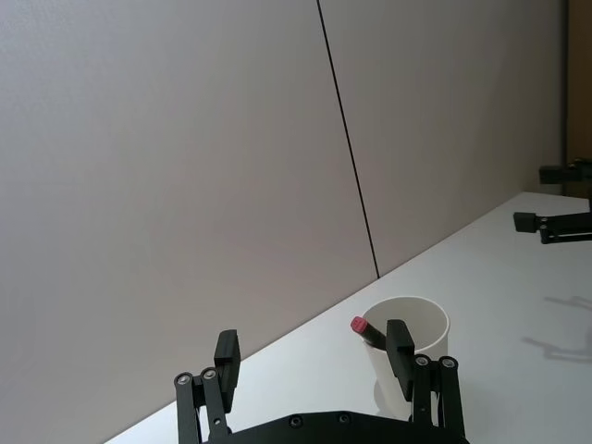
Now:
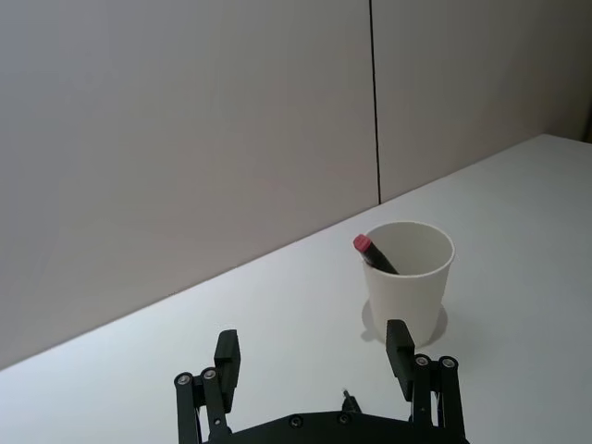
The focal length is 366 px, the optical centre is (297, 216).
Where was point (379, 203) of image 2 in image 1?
[378, 277]
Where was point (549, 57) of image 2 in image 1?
[510, 127]
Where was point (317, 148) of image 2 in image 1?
[311, 234]
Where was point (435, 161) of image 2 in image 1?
[424, 230]
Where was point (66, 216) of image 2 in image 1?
[79, 327]
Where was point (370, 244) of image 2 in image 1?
[367, 325]
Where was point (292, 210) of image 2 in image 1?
[294, 295]
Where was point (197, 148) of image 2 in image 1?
[199, 248]
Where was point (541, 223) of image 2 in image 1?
[535, 280]
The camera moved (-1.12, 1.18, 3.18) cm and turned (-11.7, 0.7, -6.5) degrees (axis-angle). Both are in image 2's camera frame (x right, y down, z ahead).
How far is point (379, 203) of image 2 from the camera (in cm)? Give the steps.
Same point in image 1: (378, 277)
Lens distortion: small
Corrected for the turn = (378, 277) rotated by (11.7, -0.7, 6.5) degrees = (369, 210)
Shift in x = 369 − 379 = -10 px
Pixels from centre = 369 − 297 = 72 px
Depth = (focal length × move right − pixels from centre × move ahead) / shift = (366 × (-1.12) − 72 × 3.18) / (-10) = (-409.92 − 228.96) / (-10) = -638.88 / (-10) = 63.9 cm
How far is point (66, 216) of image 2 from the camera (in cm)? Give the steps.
Same point in image 1: (79, 327)
Lens distortion: small
Corrected for the turn = (79, 327) rotated by (11.7, -0.7, 6.5) degrees = (73, 225)
Shift in y = 225 − 216 = 9 px, too small to triangulate
Depth by eye ≈ 40.7 cm
